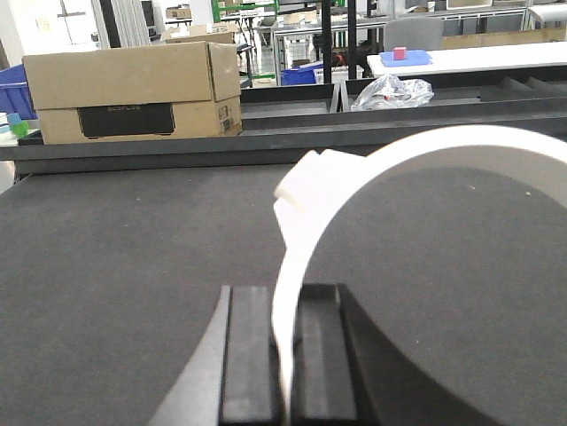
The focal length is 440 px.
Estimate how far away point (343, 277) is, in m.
0.631
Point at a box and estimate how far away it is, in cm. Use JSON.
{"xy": [166, 90], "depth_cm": 102.2}
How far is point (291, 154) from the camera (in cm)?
103.0
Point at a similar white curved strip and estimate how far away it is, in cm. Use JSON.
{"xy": [317, 186], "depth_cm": 13.8}
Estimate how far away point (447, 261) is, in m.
0.637
